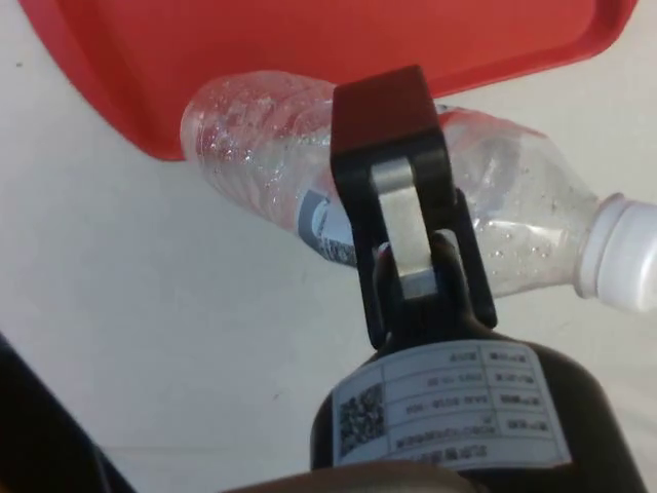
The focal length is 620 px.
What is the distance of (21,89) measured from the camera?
1.492ft

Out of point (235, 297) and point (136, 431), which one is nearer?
point (235, 297)

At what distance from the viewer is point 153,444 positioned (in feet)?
2.395

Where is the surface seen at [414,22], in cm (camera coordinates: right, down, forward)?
(5.7, -16.0, 42.6)

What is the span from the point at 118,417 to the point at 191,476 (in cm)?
13.6

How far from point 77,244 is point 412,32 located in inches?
13.04

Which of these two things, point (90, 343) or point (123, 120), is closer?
point (123, 120)

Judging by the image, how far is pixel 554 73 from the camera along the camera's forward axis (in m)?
0.455

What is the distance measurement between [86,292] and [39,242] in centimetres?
6.3

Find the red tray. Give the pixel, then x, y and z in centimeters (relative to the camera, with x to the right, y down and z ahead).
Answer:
(309, 42), at (-1.5, -14.9, 43.4)

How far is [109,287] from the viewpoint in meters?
0.577

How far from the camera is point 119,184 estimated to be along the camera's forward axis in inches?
19.97

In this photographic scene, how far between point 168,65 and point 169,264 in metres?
0.187

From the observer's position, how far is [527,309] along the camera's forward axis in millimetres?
608

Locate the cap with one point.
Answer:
(623,254)

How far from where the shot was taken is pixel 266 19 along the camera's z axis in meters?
0.424

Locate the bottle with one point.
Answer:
(258, 139)

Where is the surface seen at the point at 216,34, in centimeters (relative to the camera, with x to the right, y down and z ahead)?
(-7.8, -15.3, 43.0)

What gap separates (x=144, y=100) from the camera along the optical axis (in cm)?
45.6

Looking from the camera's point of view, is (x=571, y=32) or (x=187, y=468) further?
(x=187, y=468)
